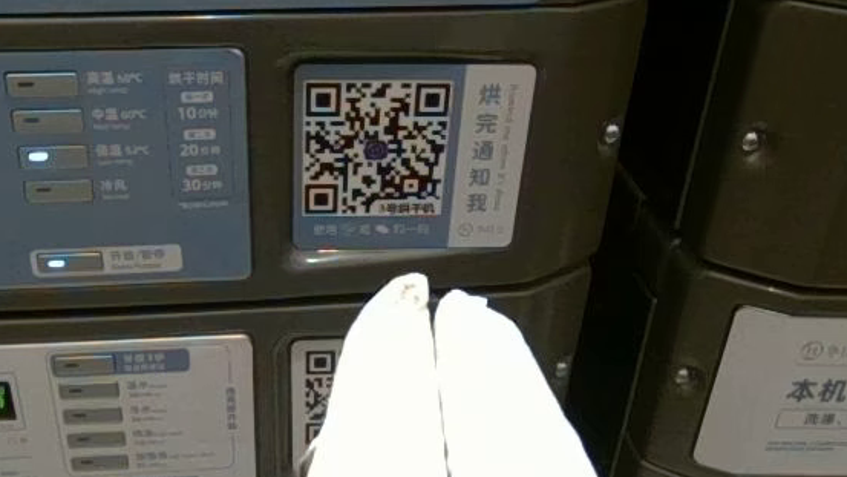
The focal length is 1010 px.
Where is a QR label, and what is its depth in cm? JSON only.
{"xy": [376, 118], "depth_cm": 41.1}
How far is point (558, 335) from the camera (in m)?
0.506
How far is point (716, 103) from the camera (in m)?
0.457
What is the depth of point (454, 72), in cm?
40.4
